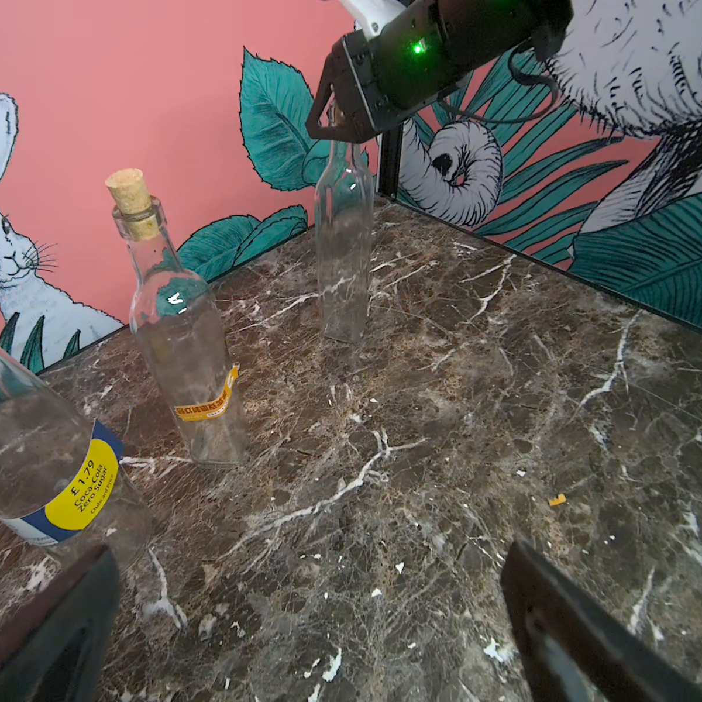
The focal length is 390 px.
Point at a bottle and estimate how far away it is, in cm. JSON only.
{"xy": [174, 315], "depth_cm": 27.7}
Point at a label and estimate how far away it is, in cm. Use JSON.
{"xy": [76, 505], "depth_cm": 26.6}
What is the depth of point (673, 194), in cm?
50.3
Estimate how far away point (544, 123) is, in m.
0.577
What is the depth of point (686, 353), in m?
0.462
